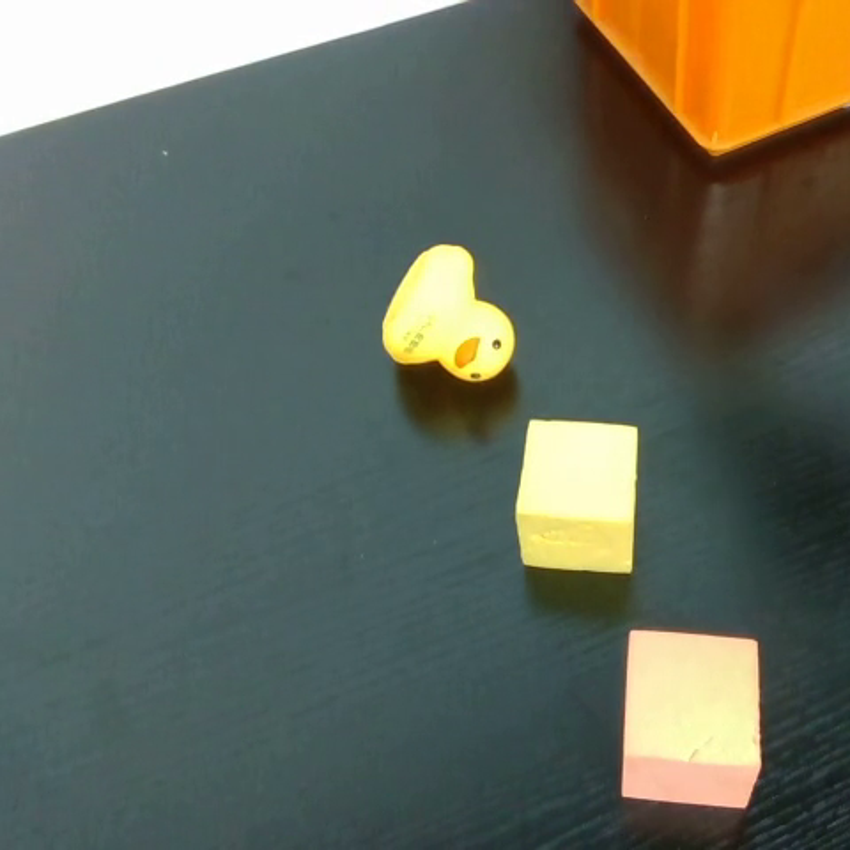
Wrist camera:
How broad is the red block located at (695,719) in millimetres?
Answer:
37 millimeters
teleop here, will the yellow block located at (576,496) fit between the pads at 60 millimeters open? Yes or no?
Answer:
Yes
From the camera, how far is the yellow toy duck in millimetres?
Answer:
397 millimeters
How much jaw opening does the yellow toy duck require in millimetres?
Answer:
47 millimeters
